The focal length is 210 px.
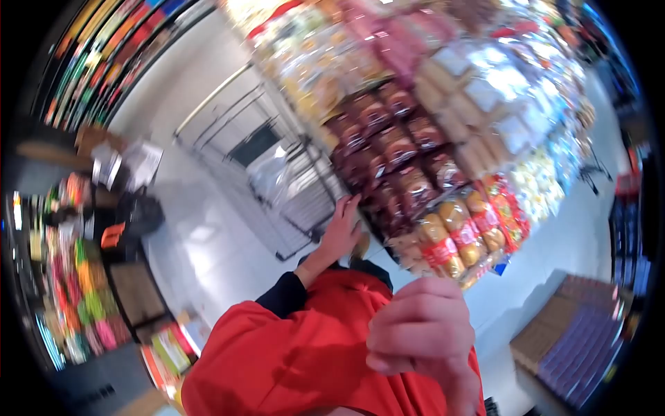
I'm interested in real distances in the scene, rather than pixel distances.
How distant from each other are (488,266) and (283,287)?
1.790 ft

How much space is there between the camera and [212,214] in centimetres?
181.5

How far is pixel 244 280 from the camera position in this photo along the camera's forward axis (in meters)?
1.813

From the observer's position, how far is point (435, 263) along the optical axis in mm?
471

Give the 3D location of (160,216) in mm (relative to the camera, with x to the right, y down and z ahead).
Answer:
(-1955, 108, 1869)

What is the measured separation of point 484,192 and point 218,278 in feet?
7.230

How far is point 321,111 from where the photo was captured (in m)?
0.536

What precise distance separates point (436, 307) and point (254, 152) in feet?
3.748

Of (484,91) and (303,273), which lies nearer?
(484,91)

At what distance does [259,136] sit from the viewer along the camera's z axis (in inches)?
40.00

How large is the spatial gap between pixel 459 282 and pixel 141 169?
307.3cm

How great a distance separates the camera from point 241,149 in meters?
1.013

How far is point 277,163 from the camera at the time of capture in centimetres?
112.0

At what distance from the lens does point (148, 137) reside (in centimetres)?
176.2

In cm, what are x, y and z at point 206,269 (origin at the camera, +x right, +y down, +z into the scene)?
(-127.6, 63.7, 184.4)

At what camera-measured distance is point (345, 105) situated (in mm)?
486

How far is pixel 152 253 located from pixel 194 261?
0.712 metres

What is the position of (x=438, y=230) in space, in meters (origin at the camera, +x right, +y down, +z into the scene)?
(0.245, 0.053, 0.446)

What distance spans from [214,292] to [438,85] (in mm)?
2347
